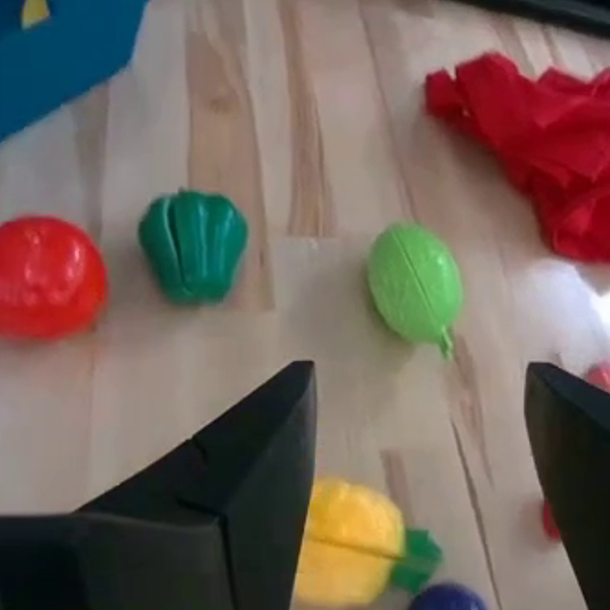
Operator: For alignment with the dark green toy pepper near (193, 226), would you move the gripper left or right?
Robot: Left, I think.
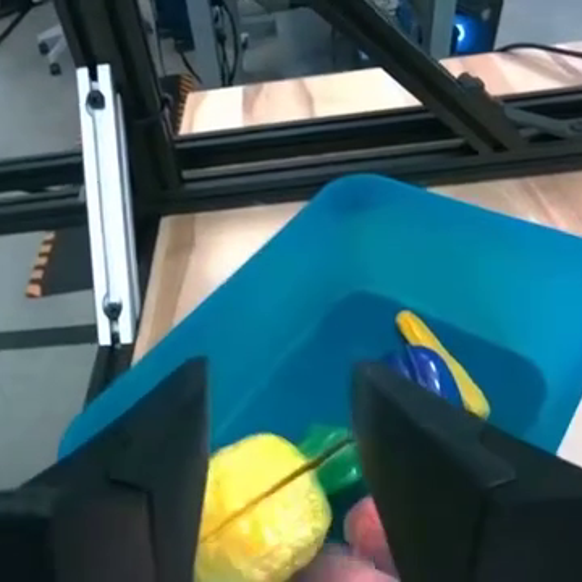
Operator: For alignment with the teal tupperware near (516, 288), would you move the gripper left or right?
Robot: Right, I think.
